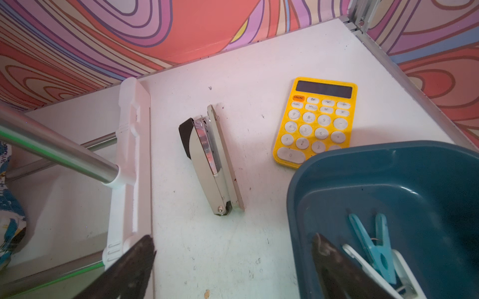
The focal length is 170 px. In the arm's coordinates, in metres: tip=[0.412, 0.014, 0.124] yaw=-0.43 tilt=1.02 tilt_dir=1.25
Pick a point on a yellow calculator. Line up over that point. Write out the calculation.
Yellow calculator: pixel (316, 122)
Going straight down, the gripper lands at: (249, 251)
Error right in the image ≈ 0.101 m
Error up in the image ≈ 0.144 m
Image right, in the arm's axes = (cos(yaw), sin(yaw)) = (cos(-0.43), sin(-0.43)) = (0.909, -0.417)
Image up, in the arm's axes = (-sin(yaw), cos(yaw)) = (0.417, 0.909)
Move = error right × image right + error up × image up = 0.101 × (0.909, -0.417) + 0.144 × (0.417, 0.909) = (0.152, 0.089) m
Target = tip + move = (0.412, 0.014) + (0.152, 0.089) = (0.564, 0.103) m
Length of the move = √(0.152² + 0.089²) = 0.176 m
Lined up before moving (within 0.02 m)? 0.176 ≥ 0.02, so no
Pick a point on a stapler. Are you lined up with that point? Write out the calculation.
Stapler: pixel (210, 160)
Going straight down, the gripper lands at: (249, 251)
Error right in the image ≈ -0.044 m
Error up in the image ≈ 0.098 m
Image right, in the arm's axes = (cos(yaw), sin(yaw)) = (cos(-0.43), sin(-0.43)) = (0.909, -0.417)
Image up, in the arm's axes = (-sin(yaw), cos(yaw)) = (0.417, 0.909)
Move = error right × image right + error up × image up = -0.044 × (0.909, -0.417) + 0.098 × (0.417, 0.909) = (0.001, 0.107) m
Target = tip + move = (0.412, 0.014) + (0.001, 0.107) = (0.413, 0.121) m
Length of the move = √(0.001² + 0.107²) = 0.107 m
Lined up (within 0.02 m)? 0.107 ≥ 0.02, so no
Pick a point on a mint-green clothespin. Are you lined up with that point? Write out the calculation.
Mint-green clothespin: pixel (384, 253)
Going straight down, the gripper lands at: (249, 251)
Error right in the image ≈ 0.126 m
Error up in the image ≈ -0.002 m
Image right, in the arm's axes = (cos(yaw), sin(yaw)) = (cos(-0.43), sin(-0.43)) = (0.909, -0.417)
Image up, in the arm's axes = (-sin(yaw), cos(yaw)) = (0.417, 0.909)
Move = error right × image right + error up × image up = 0.126 × (0.909, -0.417) + (-0.002) × (0.417, 0.909) = (0.114, -0.054) m
Target = tip + move = (0.412, 0.014) + (0.114, -0.054) = (0.526, -0.040) m
Length of the move = √(0.114² + (-0.054)²) = 0.126 m
Lined up (within 0.02 m)? 0.126 ≥ 0.02, so no
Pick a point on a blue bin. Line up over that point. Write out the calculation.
Blue bin: pixel (402, 186)
Going straight down, the gripper lands at: (249, 251)
Error right in the image ≈ 0.172 m
Error up in the image ≈ 0.058 m
Image right, in the arm's axes = (cos(yaw), sin(yaw)) = (cos(-0.43), sin(-0.43)) = (0.909, -0.417)
Image up, in the arm's axes = (-sin(yaw), cos(yaw)) = (0.417, 0.909)
Move = error right × image right + error up × image up = 0.172 × (0.909, -0.417) + 0.058 × (0.417, 0.909) = (0.181, -0.019) m
Target = tip + move = (0.412, 0.014) + (0.181, -0.019) = (0.593, -0.005) m
Length of the move = √(0.181² + (-0.019)²) = 0.182 m
Lined up before moving (within 0.02 m)? 0.182 ≥ 0.02, so no
